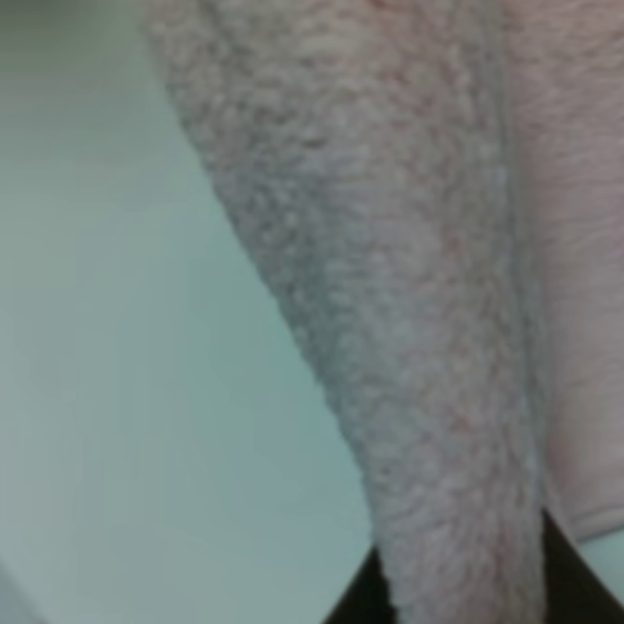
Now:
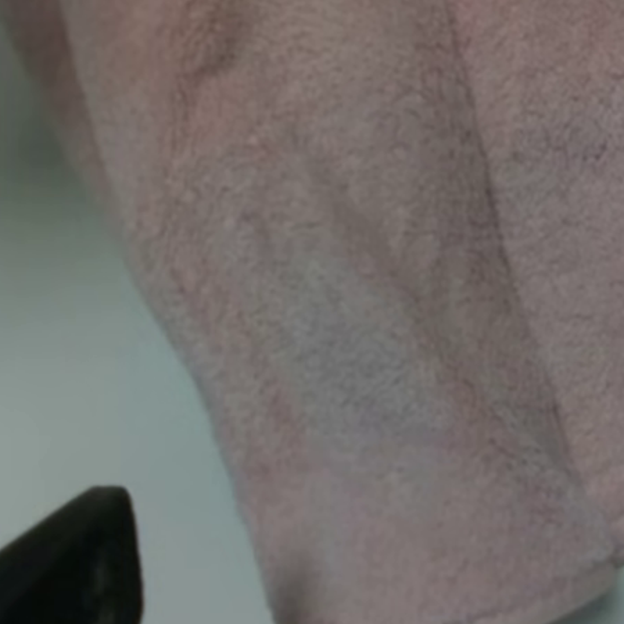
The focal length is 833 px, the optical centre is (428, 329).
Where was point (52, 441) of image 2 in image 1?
[186, 239]
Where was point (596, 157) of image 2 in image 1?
out of view
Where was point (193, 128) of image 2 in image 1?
out of view
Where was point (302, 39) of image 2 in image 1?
out of view
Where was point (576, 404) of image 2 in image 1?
out of view
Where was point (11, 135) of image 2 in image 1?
out of view
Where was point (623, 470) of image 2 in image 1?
out of view
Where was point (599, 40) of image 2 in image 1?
out of view
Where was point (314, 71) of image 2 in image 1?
out of view
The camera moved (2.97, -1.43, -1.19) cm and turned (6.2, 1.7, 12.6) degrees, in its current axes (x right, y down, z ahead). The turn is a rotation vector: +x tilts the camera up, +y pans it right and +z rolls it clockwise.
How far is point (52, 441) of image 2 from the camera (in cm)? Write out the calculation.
Same point in image 1: (186, 239)
Lens distortion: small
Without the rotation = (186, 239) rotated by (-6.2, -1.7, -12.6) degrees = (156, 386)
Disparity in x = 156 − 52 = 104 px
Pixels from centre = 156 − 428 = -272 px
Depth = (focal length × move right − pixels from centre × move ahead) / disparity = (833 × 2.97 − (-272) × (-1.19)) / 104 = (2474.01 − 323.68) / 104 = 2150.33 / 104 = 20.7 cm
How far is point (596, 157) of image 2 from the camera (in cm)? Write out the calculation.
Same point in image 1: out of view, so can't triangulate
Depth ≈ 20.5 cm
